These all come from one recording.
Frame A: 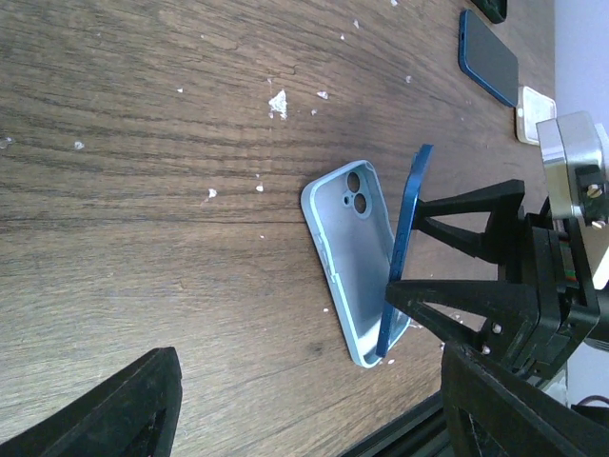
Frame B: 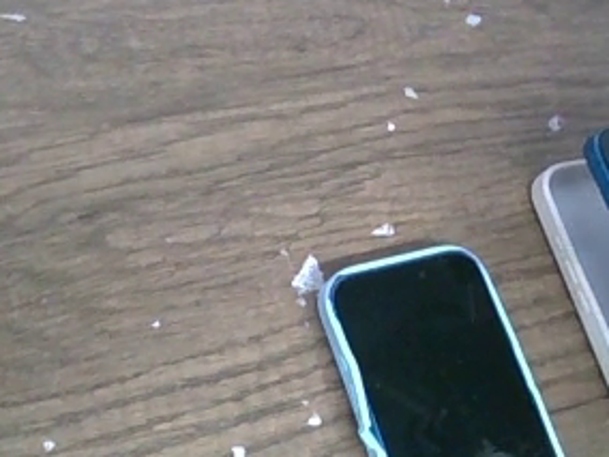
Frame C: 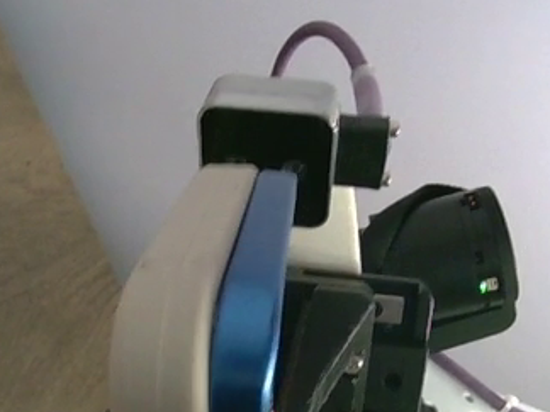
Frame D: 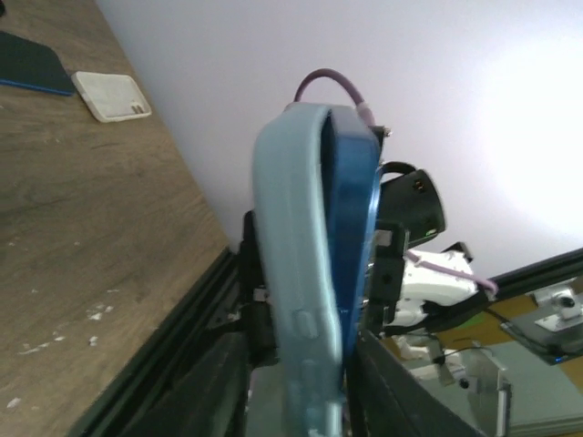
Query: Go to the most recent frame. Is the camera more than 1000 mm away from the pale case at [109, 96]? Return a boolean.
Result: False
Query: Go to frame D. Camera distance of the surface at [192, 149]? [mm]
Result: 763
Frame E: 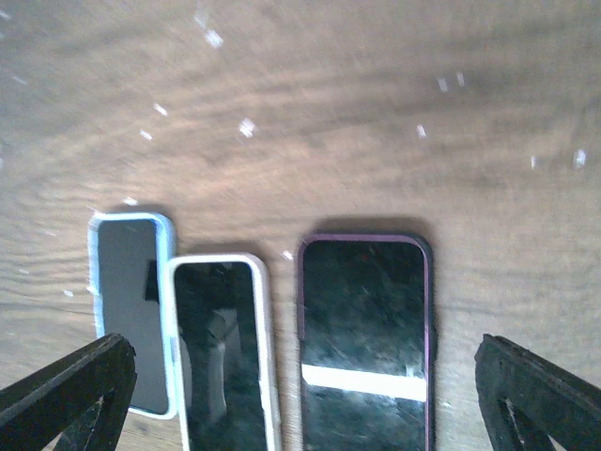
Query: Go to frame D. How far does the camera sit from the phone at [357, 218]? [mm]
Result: 67
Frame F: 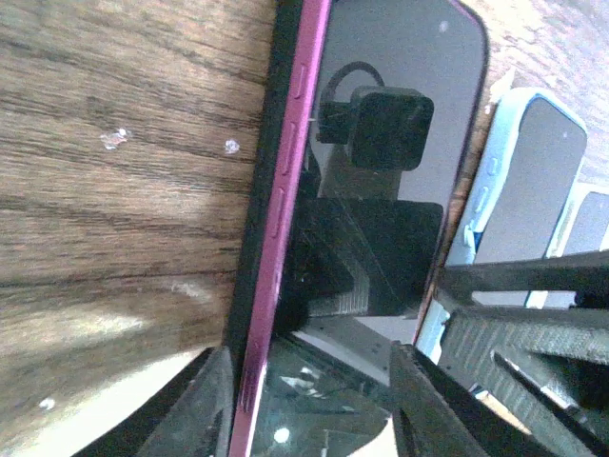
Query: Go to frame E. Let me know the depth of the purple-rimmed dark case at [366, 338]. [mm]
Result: 200
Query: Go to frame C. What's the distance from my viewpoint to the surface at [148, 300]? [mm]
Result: 81
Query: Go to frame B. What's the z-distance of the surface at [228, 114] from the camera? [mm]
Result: 366
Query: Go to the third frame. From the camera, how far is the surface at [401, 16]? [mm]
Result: 666
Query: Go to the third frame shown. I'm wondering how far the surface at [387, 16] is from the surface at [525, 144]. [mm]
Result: 184
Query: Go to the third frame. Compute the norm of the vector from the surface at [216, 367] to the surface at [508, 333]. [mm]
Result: 685
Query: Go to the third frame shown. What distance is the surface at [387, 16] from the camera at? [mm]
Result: 668
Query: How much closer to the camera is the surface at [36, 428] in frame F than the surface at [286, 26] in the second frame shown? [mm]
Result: 310
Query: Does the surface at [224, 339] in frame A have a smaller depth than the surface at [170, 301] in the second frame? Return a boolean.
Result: True
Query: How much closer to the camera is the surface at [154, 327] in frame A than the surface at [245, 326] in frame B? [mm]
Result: 138
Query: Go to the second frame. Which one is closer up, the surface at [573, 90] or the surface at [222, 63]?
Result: surface at [222, 63]
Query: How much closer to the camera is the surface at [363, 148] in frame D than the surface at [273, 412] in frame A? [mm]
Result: 175
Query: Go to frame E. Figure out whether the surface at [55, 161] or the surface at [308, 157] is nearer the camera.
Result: surface at [308, 157]
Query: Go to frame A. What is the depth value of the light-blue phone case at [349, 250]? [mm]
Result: 285
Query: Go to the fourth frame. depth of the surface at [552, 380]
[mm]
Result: 2774
